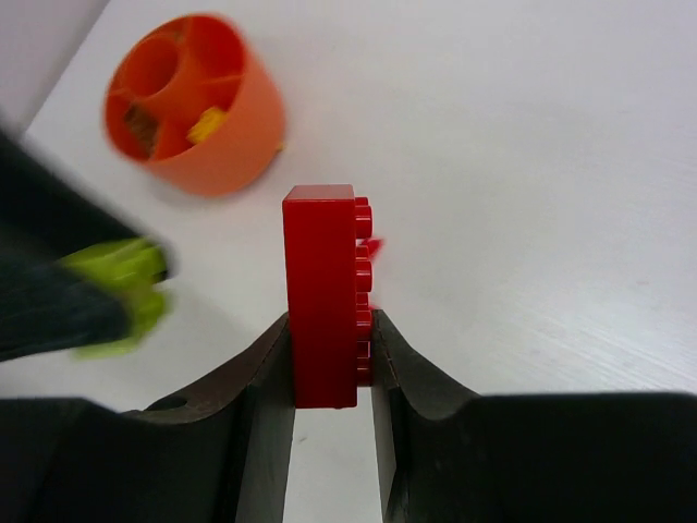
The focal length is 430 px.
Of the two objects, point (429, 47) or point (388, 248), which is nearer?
point (388, 248)

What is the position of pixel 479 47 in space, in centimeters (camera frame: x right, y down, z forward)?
(11.9, -20.0, 39.4)

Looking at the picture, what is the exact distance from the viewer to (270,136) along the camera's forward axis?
392 mm

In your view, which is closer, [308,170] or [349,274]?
[349,274]

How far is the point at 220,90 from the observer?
356 millimetres

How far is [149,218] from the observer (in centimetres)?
45.7

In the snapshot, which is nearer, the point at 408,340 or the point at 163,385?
the point at 408,340

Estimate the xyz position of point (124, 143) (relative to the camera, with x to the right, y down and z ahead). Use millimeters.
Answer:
(-199, -107, 375)

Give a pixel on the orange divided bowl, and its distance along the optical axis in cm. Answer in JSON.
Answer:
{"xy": [223, 151], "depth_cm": 35.6}

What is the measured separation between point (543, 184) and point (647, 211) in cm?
7.5

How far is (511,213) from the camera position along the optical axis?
34.4 centimetres

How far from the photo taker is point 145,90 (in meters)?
0.37

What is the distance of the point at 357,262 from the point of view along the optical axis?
124 millimetres

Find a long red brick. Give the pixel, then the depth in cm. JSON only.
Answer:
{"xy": [321, 289], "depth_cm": 11.9}

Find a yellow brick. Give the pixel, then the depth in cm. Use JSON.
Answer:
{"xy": [207, 126], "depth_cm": 35.5}

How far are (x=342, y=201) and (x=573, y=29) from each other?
0.37 metres

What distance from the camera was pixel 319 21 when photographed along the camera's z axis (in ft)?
1.51

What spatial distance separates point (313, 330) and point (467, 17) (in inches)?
15.70

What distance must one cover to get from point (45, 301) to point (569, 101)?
0.38m

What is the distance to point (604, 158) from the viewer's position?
0.33 meters
